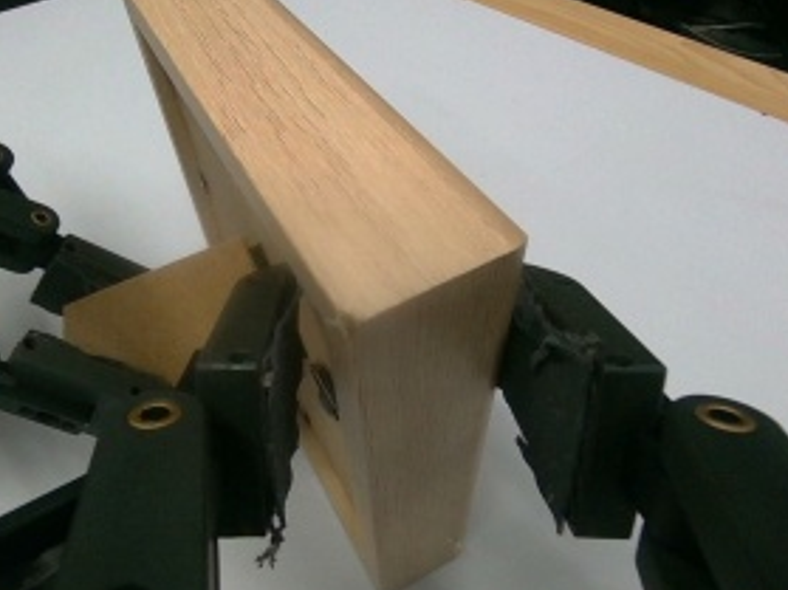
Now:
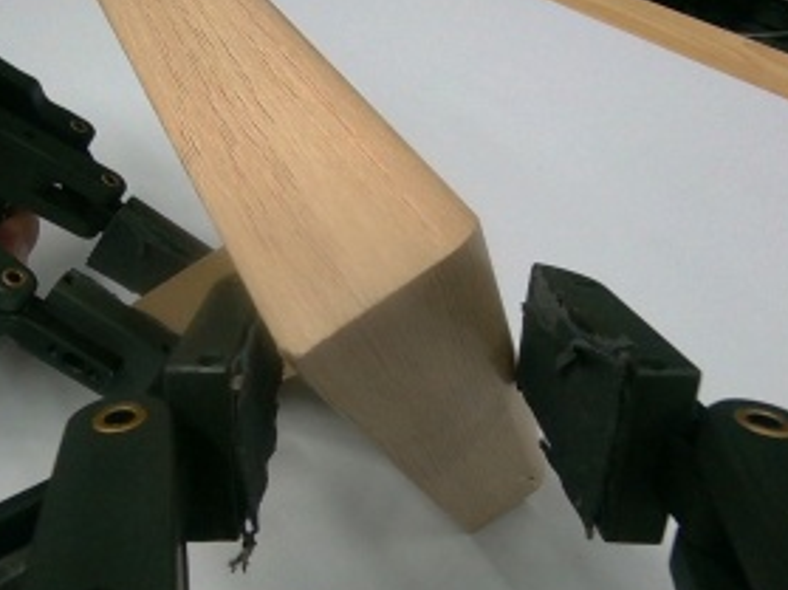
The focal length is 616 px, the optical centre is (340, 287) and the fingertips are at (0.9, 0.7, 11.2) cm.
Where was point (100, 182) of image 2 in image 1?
[30, 221]
